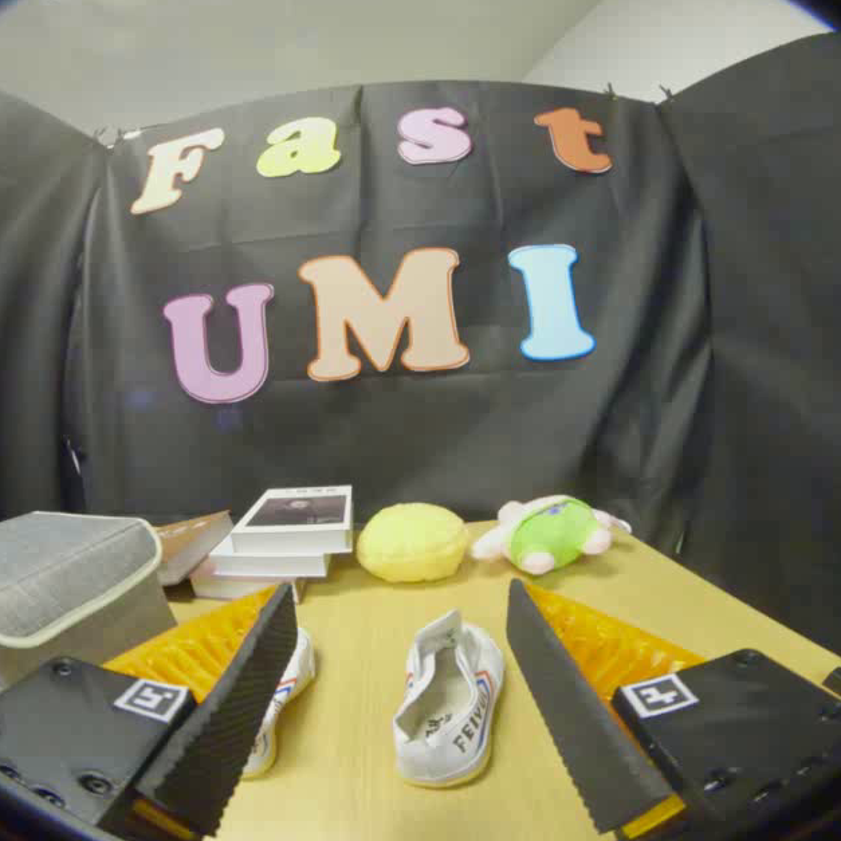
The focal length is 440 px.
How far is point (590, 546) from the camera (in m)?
0.548
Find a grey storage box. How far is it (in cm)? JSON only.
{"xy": [73, 608], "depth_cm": 24.7}
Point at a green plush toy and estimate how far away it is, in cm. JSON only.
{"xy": [549, 531], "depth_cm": 57.0}
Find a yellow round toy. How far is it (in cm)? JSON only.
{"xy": [412, 541], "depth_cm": 59.7}
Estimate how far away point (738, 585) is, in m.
0.762
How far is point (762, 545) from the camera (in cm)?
71.8
